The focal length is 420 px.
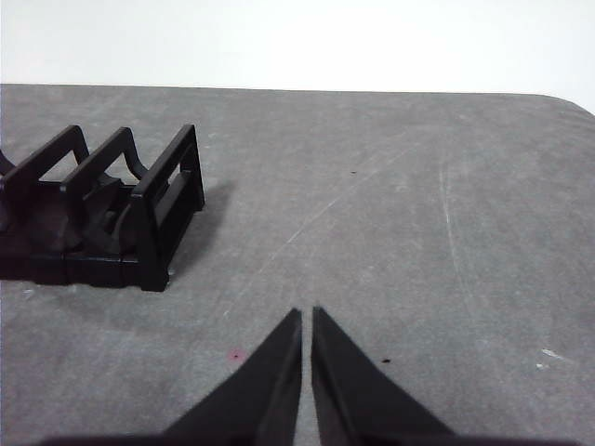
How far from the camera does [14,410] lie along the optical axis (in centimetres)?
21.6

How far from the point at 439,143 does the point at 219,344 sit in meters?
0.383

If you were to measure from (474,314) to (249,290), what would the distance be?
0.504ft

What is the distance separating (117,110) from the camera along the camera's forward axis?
0.587 m

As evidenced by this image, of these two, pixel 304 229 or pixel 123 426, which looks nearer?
pixel 123 426

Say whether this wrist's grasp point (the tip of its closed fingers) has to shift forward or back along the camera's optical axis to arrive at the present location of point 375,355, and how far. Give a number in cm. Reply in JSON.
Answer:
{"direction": "forward", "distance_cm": 12.8}

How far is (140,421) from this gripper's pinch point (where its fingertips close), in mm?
143

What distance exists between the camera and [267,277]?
0.308 m

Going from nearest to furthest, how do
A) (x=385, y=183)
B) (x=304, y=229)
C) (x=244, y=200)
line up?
(x=304, y=229), (x=244, y=200), (x=385, y=183)

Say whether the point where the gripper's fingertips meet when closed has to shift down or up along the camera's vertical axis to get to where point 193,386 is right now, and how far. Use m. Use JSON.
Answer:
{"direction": "down", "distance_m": 0.061}

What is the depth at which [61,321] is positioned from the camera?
10.57 inches

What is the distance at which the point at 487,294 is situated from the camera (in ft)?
0.976

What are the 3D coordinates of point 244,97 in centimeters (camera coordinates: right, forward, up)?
(-9.3, 64.9, 19.3)

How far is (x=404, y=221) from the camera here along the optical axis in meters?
0.373

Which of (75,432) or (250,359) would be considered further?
(75,432)

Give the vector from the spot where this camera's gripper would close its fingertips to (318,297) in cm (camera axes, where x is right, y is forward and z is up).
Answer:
(0.8, 16.8, -2.3)

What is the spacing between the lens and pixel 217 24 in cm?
63.5

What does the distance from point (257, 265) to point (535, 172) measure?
33.1cm

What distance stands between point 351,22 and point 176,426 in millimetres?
661

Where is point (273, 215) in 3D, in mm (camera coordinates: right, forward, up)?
(-28, 378, 6)

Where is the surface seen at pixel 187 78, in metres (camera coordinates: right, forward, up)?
(-0.190, 0.679, 0.231)

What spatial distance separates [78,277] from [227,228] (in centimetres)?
11.7

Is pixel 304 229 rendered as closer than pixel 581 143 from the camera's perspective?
Yes

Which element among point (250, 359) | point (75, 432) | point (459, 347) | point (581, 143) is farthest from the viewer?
point (581, 143)

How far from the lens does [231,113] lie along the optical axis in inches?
23.17

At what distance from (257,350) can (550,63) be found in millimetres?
745

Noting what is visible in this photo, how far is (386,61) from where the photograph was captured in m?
0.663
